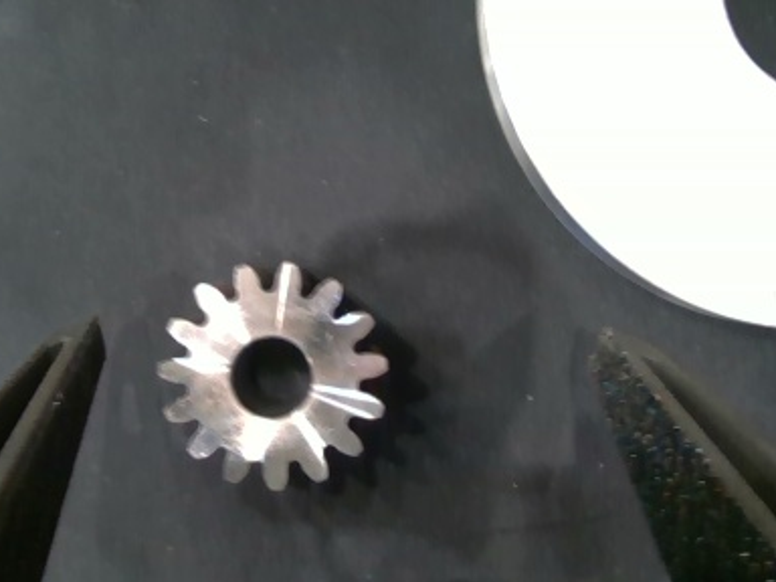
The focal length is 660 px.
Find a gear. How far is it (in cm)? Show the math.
Location: (273, 372)
Edge pixels: (257, 462), (294, 265)
Size in the image = √((294 - 257)² + (462 - 265)²) = 200 px
Real size ≈ 3.7 cm
Distance from the camera = focal length · real size / size in the image = 660 · 3.7 / 200 = 12.2 cm
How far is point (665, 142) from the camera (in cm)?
12.9
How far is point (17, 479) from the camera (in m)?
0.09
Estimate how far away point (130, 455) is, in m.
0.15
